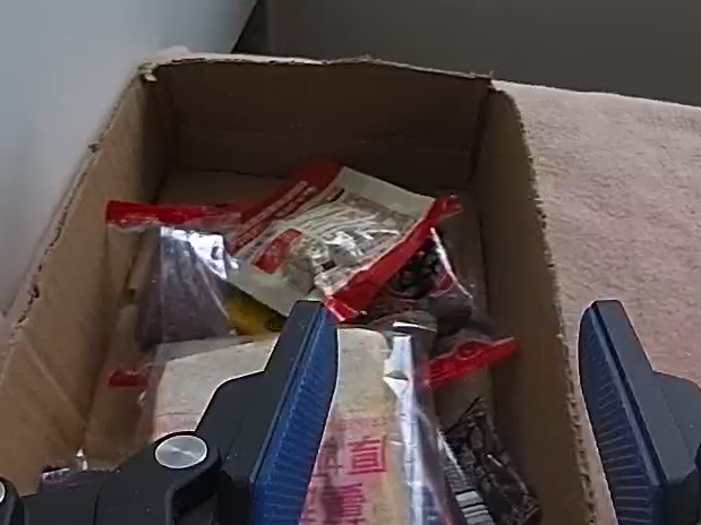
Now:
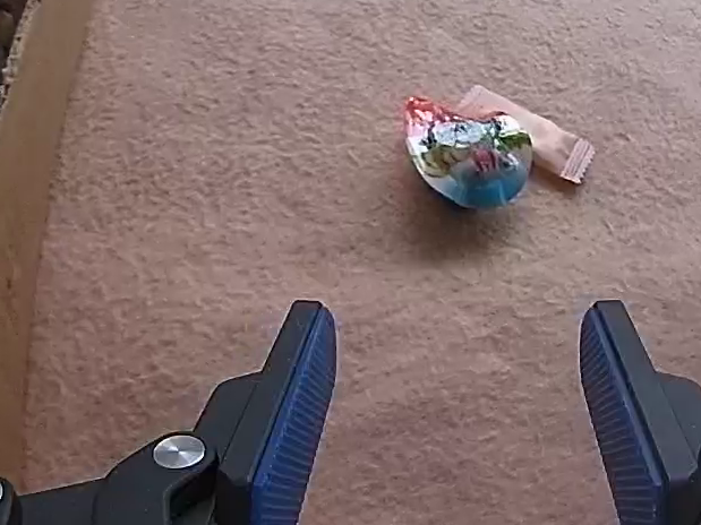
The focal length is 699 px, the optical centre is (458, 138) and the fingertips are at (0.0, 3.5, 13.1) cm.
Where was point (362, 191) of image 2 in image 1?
out of view
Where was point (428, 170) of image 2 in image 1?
out of view
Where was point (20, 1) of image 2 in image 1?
[455, 227]
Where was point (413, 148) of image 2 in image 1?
out of view
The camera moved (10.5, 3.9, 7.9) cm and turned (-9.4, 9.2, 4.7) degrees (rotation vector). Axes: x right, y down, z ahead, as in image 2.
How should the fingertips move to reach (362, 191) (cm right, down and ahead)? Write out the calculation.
Match in image 1: out of view, so can't triangulate
Estimated depth: about 21.2 cm
Right of the camera = (x - centre x) * depth / focal length = (362 - 458) * 21.2 / 699 = -2.9 cm
Down from the camera = (y - centre y) * depth / focal length = (191 - 138) * 21.2 / 699 = 1.6 cm
From the fingertips = (right, down, depth) - fingertips = (-2.9, 1.6, 21.2) - (0.0, 3.5, 13.1) = (-2.9, -1.9, 8.1) cm
Would the fingertips close on that exact spot? no
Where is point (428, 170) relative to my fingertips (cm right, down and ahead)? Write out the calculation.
Match in image 1: out of view, so can't triangulate
Estimated depth: about 20.0 cm
Right of the camera = (x - centre x) * depth / focal length = (428 - 458) * 20.0 / 699 = -0.9 cm
Down from the camera = (y - centre y) * depth / focal length = (170 - 138) * 20.0 / 699 = 0.9 cm
From the fingertips = (right, down, depth) - fingertips = (-0.9, 0.9, 20.0) - (0.0, 3.5, 13.1) = (-0.9, -2.6, 6.9) cm
Would the fingertips close on that exact spot? no
